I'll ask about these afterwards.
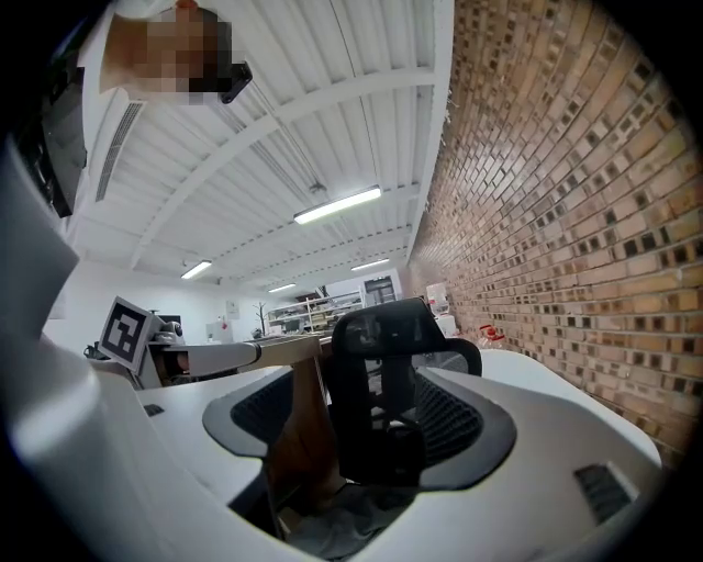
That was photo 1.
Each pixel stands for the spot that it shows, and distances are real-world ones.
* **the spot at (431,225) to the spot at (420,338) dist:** 2.27 m
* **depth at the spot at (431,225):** 2.23 m
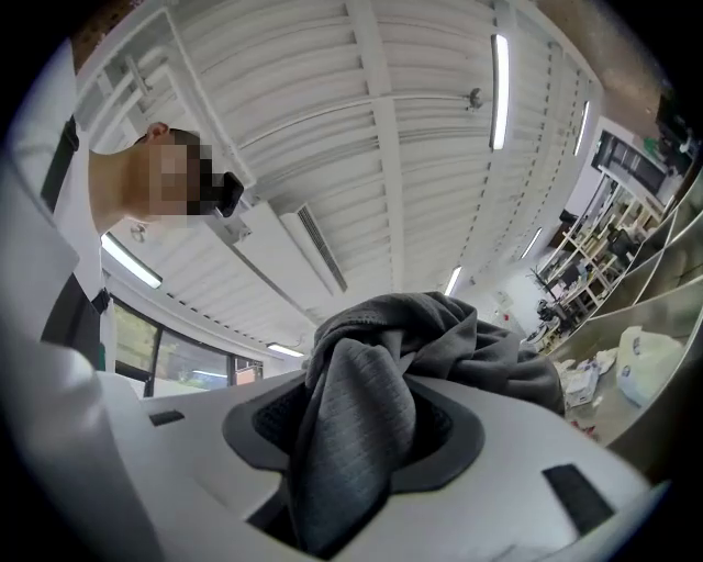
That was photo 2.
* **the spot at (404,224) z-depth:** 2.21 m
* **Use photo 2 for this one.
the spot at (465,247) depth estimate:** 3.11 m
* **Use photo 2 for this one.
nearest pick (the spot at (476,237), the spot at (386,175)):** the spot at (386,175)
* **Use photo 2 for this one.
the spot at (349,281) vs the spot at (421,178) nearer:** the spot at (421,178)
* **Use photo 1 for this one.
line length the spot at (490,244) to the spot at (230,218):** 3.36 m
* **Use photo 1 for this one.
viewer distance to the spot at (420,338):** 0.42 m
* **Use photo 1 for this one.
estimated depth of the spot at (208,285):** 3.84 m
